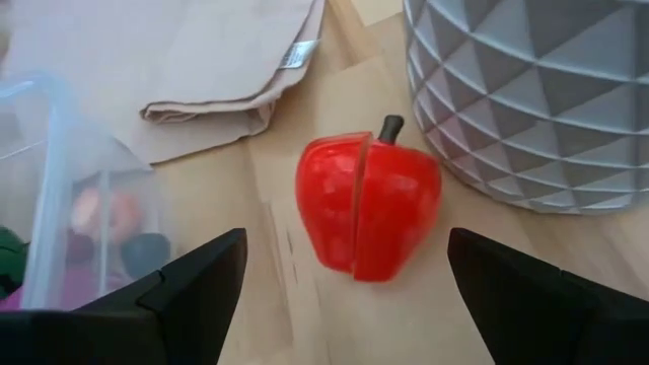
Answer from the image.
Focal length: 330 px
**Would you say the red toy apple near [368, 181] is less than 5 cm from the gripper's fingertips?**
yes

